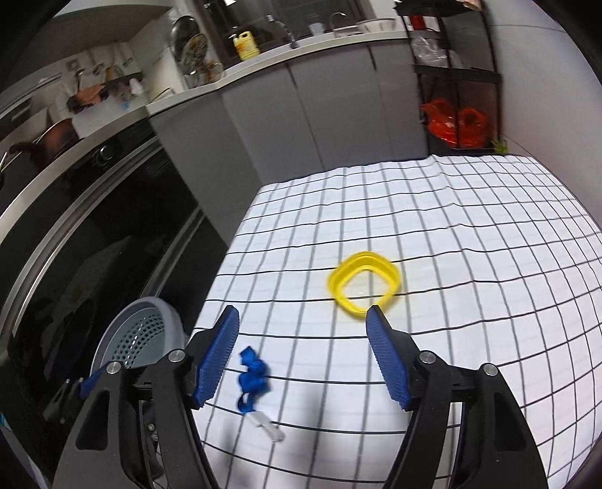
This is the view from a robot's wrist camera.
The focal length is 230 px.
is there a blue scrap here
Yes.

